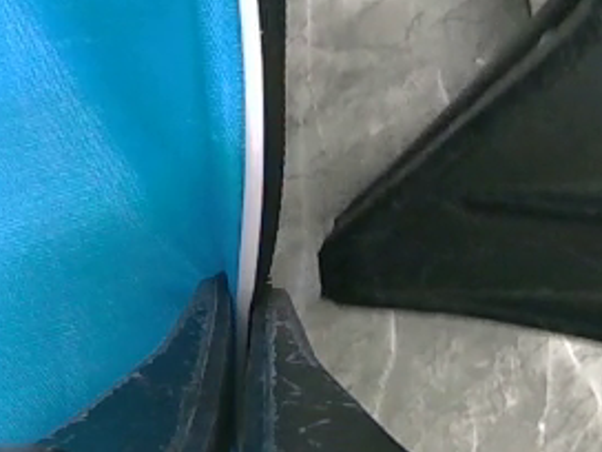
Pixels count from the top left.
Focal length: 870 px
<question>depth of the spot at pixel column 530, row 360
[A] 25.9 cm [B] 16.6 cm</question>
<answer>A</answer>
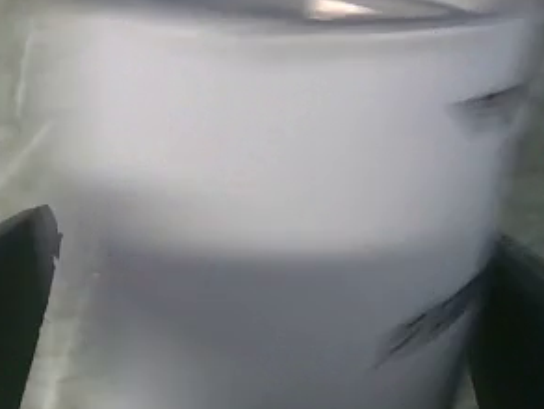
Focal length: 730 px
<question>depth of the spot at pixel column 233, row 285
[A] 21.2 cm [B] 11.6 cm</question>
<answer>B</answer>
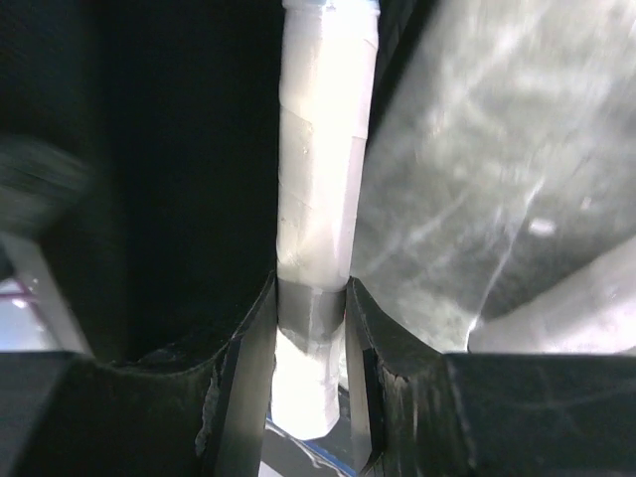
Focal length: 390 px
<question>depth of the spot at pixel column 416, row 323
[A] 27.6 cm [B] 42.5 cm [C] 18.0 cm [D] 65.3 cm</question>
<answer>C</answer>
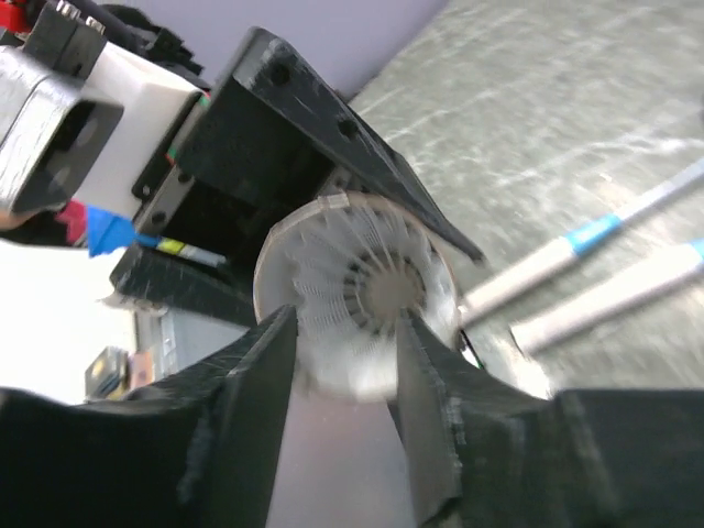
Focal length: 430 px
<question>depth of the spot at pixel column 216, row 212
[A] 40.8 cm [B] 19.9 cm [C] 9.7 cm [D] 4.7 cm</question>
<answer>B</answer>
